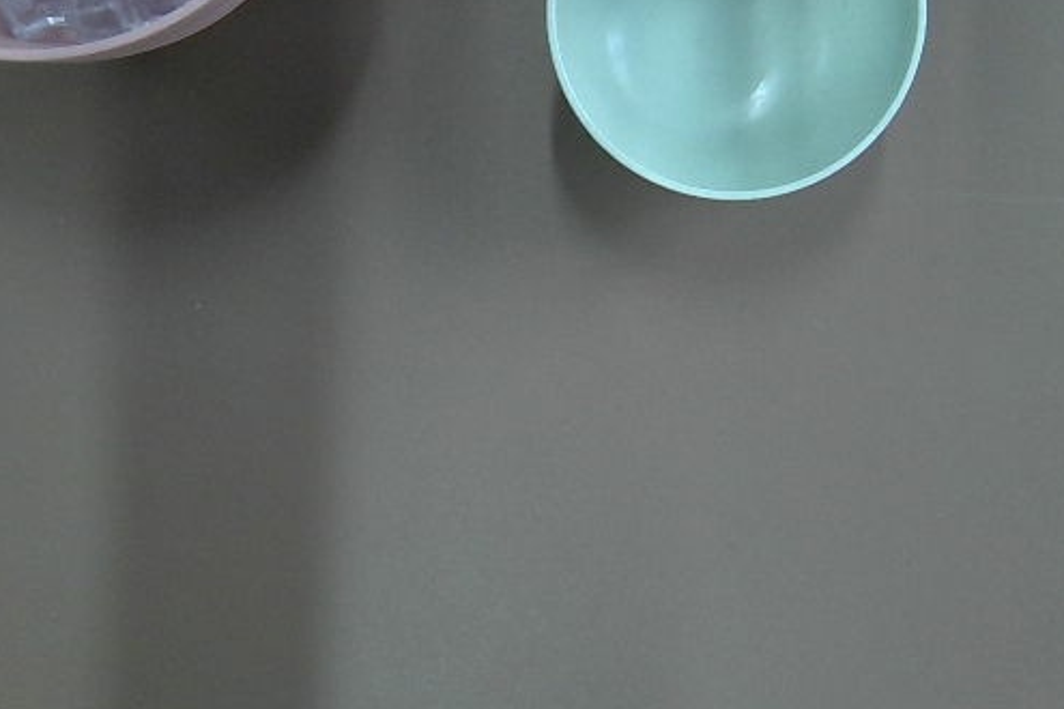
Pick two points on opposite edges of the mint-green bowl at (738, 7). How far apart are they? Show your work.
True size ~ 13.6 cm
Edges: (547, 10), (927, 10)
Size in the image = 927 - 547 = 380 px
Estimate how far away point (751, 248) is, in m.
0.41
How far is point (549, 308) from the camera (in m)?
0.41
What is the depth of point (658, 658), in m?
0.42
